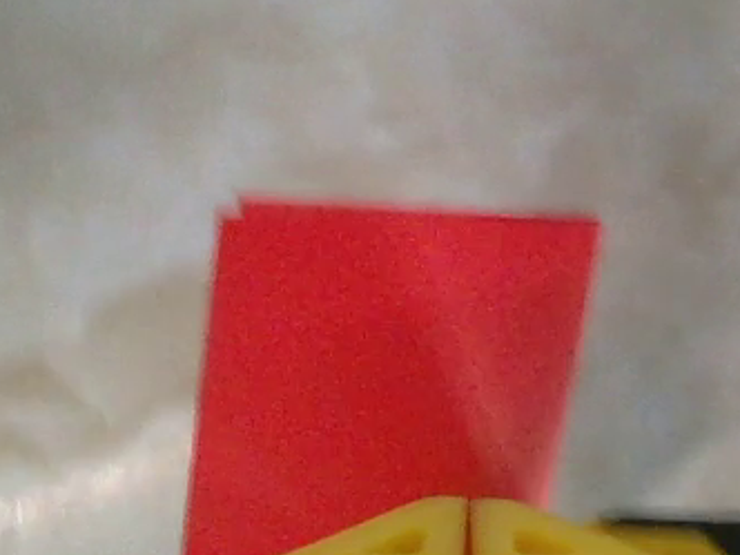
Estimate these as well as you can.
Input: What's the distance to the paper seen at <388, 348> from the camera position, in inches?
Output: about 7.0 in
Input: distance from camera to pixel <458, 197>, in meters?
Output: about 0.178 m
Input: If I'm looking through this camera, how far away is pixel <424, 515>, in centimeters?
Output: about 8.6 cm
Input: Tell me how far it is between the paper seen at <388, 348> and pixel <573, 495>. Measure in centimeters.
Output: about 8.6 cm
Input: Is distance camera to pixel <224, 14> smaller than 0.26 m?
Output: yes
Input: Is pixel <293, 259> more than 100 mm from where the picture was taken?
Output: yes
